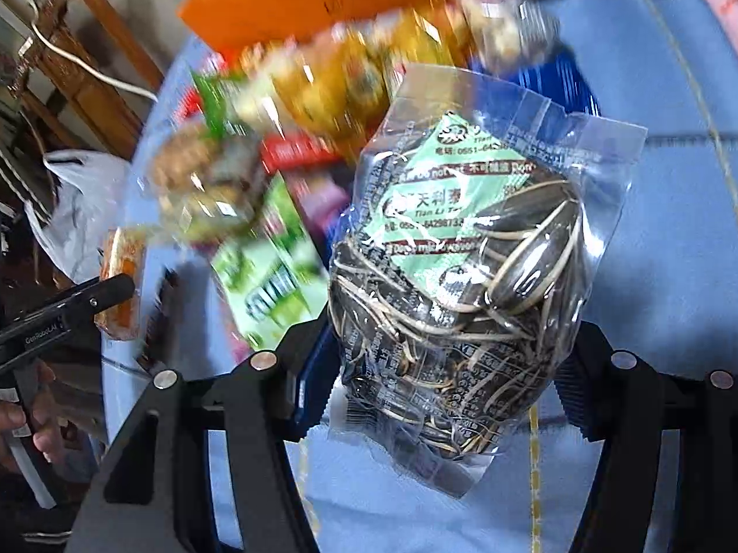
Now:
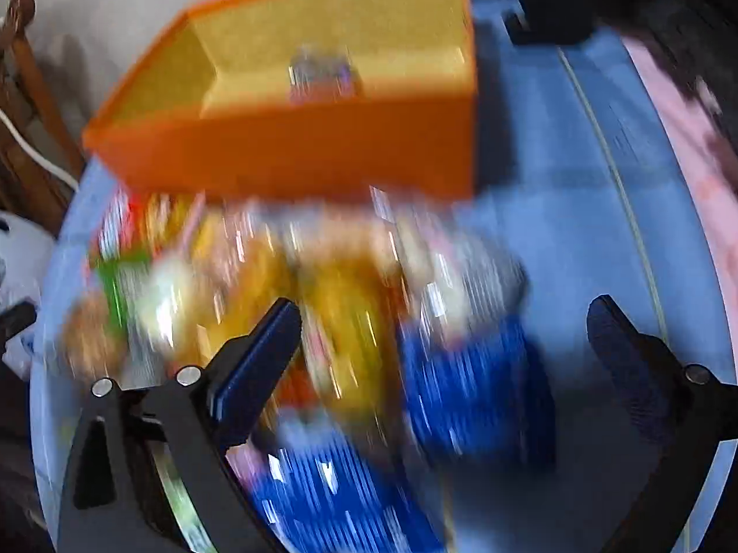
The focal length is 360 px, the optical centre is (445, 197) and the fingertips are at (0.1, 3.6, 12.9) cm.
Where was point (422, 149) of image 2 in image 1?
out of view
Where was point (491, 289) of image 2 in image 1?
[537, 24]
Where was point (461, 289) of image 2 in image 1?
[513, 24]
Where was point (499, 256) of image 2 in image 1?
[543, 11]
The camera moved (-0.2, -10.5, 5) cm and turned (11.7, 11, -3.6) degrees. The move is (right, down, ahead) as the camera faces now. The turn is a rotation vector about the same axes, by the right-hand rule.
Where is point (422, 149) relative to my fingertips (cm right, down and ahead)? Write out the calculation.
Same point in image 1: out of view, so can't triangulate
Depth by eye ≈ 19.2 cm
Right of the camera = (x - centre x) × depth / focal length = (422 - 445) × 19.2 / 360 = -1.2 cm
Down from the camera = (y - centre y) × depth / focal length = (149 - 197) × 19.2 / 360 = -2.6 cm
Offset = (right, down, depth) - fingertips = (-1.2, -2.6, 19.2) - (0.1, 3.6, 12.9) = (-1.3, -6.2, 6.3) cm
Would the fingertips close on that exact spot? no
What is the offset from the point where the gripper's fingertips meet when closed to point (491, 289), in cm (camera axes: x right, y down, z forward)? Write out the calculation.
Same point in image 1: (537, 24)
Lens distortion: too large to triangulate
Depth by eye ≈ 17.3 cm
Right of the camera ≈ 2.3 cm
Down from the camera ≈ 4.6 cm
Offset = (right, down, depth) - fingertips = (2.3, 4.6, 17.3) - (0.1, 3.6, 12.9) = (2.2, 1.0, 4.4) cm
Would the fingertips close on that exact spot? no
